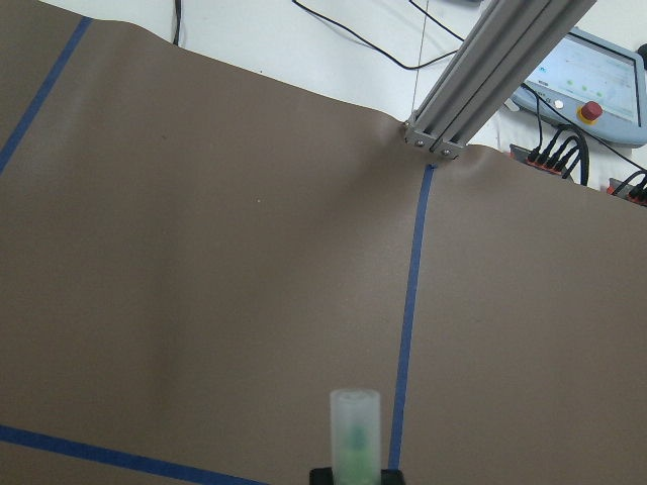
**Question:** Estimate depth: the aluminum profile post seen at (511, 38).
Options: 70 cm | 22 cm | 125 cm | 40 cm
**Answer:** 40 cm

